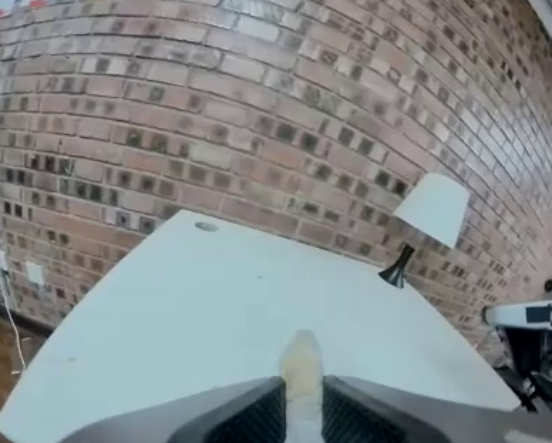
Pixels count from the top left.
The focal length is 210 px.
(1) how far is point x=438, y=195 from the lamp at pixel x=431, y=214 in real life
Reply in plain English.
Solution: 0.058m or so.
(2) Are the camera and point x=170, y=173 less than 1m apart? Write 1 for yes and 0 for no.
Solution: 1
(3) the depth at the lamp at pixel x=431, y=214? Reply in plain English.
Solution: The lamp at pixel x=431, y=214 sits about 0.506m away.
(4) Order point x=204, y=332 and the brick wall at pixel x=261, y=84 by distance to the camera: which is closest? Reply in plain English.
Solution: Point x=204, y=332 sits closer.
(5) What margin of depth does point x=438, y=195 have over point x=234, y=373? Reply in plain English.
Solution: 0.324m farther.
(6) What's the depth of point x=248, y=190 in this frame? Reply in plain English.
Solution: The camera is 0.629m from point x=248, y=190.
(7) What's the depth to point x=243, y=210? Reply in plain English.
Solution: Maybe 0.642m.
